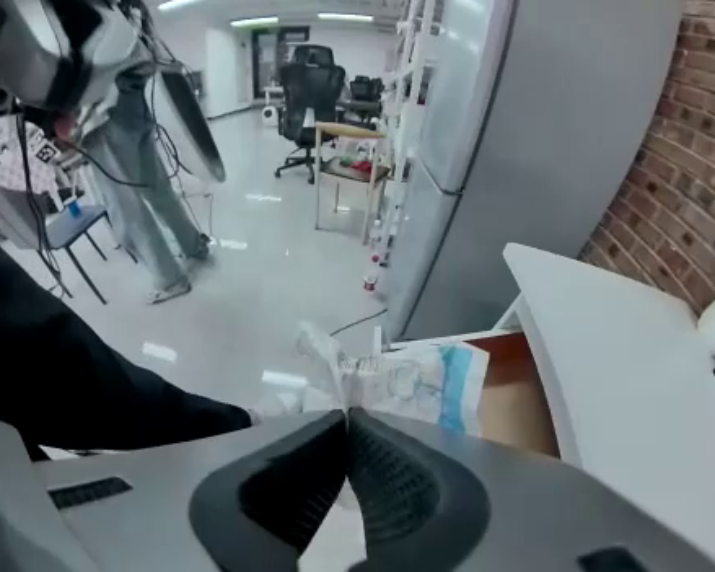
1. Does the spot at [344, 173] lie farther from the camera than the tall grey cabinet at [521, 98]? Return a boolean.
True
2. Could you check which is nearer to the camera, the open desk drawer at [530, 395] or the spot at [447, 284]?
The open desk drawer at [530, 395].
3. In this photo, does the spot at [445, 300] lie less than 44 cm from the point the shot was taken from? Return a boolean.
False
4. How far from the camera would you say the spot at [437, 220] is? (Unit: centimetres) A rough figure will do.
Approx. 71 cm.
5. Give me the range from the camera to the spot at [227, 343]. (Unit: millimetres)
Approx. 1006 mm.
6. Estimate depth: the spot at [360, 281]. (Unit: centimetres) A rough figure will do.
Approx. 142 cm.
